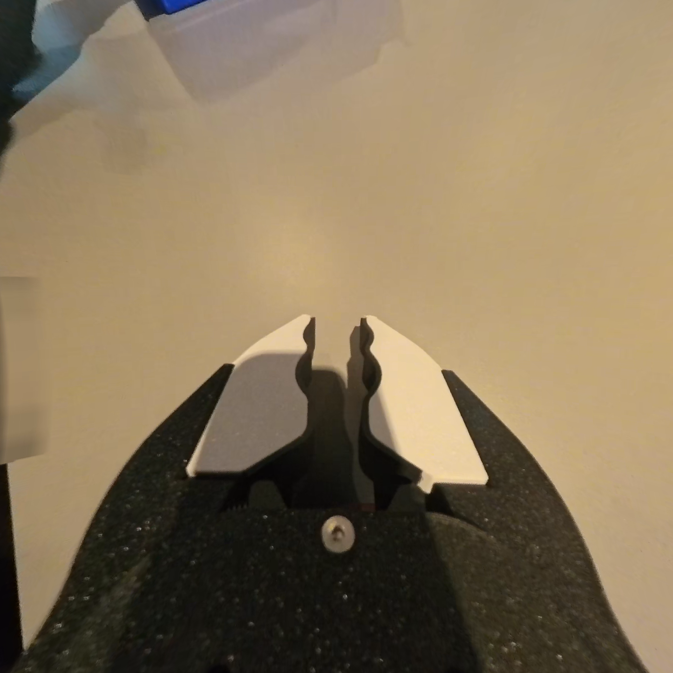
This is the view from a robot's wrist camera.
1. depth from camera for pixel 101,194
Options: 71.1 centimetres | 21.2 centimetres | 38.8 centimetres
21.2 centimetres
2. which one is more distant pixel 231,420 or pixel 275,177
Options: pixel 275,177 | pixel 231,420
pixel 275,177
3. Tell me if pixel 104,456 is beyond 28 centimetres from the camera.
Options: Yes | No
No
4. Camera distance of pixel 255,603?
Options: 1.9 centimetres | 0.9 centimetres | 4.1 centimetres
4.1 centimetres
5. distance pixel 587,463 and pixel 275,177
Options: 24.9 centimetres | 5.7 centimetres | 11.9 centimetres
24.9 centimetres
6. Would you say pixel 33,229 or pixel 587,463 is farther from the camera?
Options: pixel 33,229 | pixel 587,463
pixel 33,229
